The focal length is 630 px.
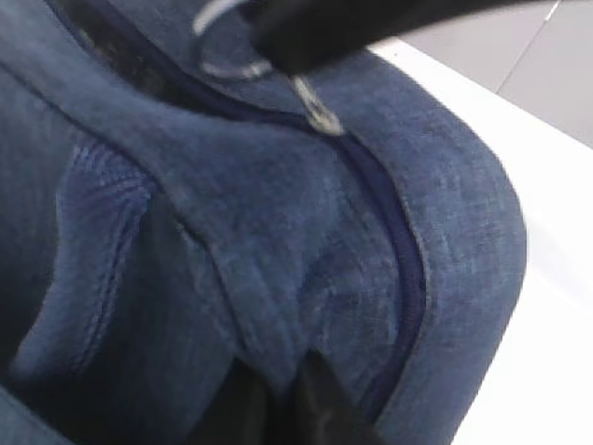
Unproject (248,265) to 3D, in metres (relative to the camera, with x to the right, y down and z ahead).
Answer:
(-0.008, 0.007, 0.101)

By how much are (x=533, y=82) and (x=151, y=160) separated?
2.768 ft

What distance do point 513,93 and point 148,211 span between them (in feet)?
2.78

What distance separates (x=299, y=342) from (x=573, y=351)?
39.1 centimetres

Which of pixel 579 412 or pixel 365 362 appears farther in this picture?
pixel 579 412

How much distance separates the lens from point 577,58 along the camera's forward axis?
83.2 centimetres

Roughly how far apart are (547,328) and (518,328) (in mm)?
26

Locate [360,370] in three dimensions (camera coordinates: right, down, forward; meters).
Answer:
(0.012, 0.028, 0.120)

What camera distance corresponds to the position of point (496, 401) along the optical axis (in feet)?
1.26

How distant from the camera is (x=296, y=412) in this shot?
96 mm

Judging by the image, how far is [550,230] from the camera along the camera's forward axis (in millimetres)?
531

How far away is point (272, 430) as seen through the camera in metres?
0.10

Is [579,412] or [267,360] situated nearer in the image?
[267,360]

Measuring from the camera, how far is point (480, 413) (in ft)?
1.22

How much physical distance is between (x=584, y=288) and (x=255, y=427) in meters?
0.47

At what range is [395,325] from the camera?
0.401ft

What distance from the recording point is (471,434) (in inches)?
14.18

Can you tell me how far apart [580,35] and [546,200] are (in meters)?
0.36

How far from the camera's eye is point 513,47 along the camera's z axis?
837mm

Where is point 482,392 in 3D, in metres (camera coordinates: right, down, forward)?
(0.112, 0.102, 0.385)
